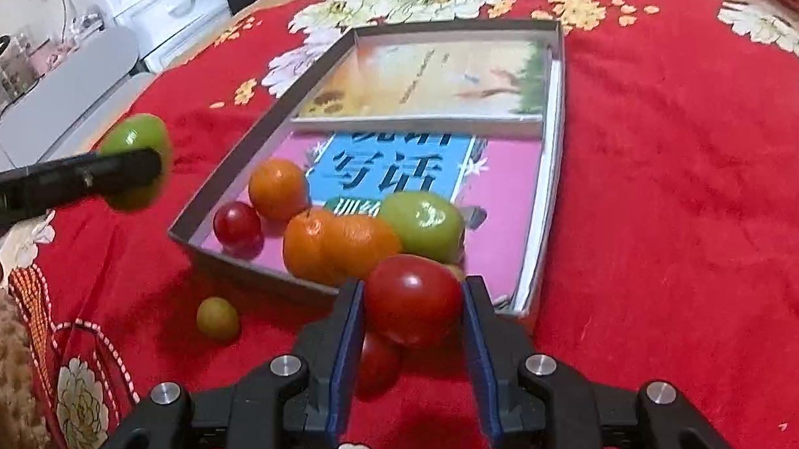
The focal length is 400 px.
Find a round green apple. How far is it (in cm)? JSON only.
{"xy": [428, 223], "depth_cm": 18.7}
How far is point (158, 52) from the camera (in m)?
1.201
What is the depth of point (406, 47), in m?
0.397
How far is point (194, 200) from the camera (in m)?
0.250
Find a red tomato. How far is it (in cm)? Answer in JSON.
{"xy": [413, 300], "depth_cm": 10.7}
